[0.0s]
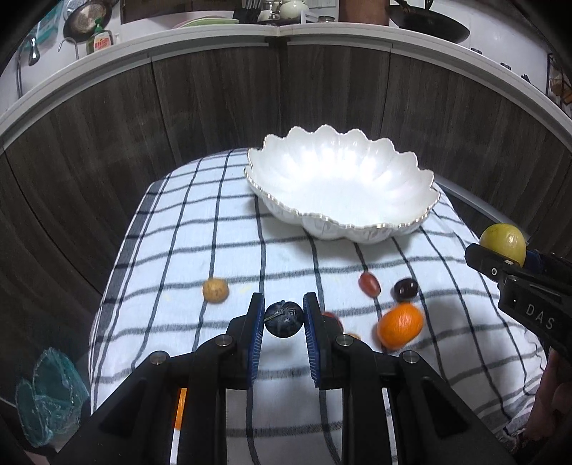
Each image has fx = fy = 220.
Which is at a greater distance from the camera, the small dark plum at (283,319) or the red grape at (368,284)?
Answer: The red grape.
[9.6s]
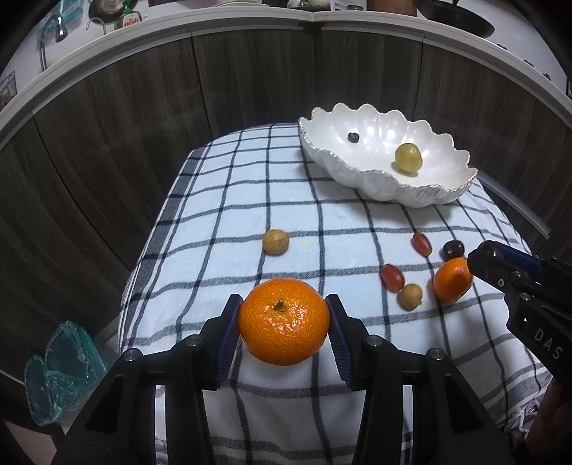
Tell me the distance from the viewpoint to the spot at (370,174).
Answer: 0.207 metres.
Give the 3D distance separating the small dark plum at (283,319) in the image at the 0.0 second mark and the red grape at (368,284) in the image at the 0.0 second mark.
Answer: 0.141 metres.
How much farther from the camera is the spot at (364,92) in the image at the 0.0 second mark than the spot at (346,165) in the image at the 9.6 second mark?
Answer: 0.266 metres.
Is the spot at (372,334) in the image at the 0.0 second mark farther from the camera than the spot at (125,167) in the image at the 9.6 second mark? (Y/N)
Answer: N.
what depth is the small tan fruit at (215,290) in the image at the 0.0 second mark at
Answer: 0.210 metres.
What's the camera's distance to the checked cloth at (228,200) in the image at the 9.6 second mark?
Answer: 0.284 metres.
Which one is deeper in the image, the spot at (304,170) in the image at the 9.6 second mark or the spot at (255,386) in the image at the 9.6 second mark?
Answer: The spot at (304,170) in the image at the 9.6 second mark.
